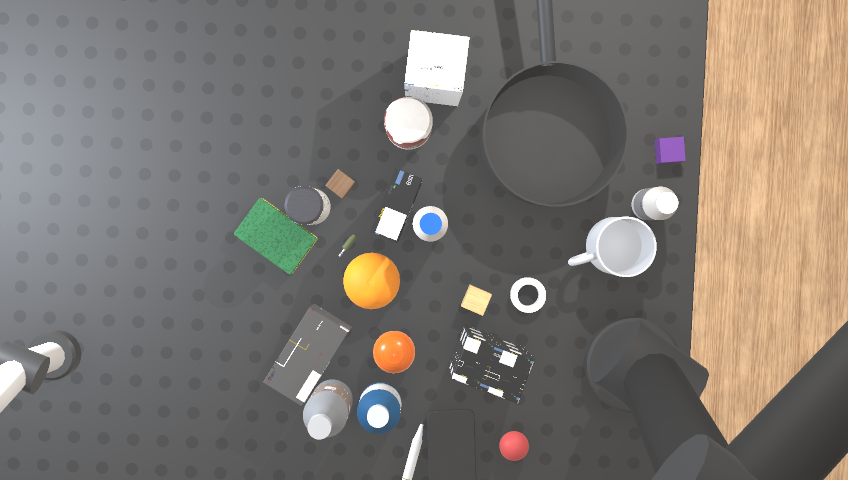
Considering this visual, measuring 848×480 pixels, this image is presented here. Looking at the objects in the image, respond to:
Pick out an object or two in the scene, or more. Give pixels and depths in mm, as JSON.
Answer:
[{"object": "bottle", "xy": [379, 408], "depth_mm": 1565}, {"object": "block", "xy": [340, 184], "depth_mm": 1655}]

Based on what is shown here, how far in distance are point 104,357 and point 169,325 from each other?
0.107 meters

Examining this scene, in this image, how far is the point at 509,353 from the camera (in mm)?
1542

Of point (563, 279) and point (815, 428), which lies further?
point (563, 279)

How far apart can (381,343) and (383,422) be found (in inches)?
4.99

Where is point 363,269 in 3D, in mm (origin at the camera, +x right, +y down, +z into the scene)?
(-85, 42, 1617)

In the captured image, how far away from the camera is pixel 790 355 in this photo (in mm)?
2389

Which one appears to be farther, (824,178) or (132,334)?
(824,178)

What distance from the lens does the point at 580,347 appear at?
1692mm

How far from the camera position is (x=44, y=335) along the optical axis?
1651mm

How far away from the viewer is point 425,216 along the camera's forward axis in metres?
1.543

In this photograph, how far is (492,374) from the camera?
154.2 centimetres

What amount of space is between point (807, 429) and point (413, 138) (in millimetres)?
722

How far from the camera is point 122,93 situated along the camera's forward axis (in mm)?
1682

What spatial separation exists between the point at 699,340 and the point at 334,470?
99.9 centimetres

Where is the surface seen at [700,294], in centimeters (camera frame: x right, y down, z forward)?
(57.5, 11.3, 238.6)

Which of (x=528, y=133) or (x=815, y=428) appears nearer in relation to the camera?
(x=815, y=428)

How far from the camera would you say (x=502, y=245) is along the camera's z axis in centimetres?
168.9
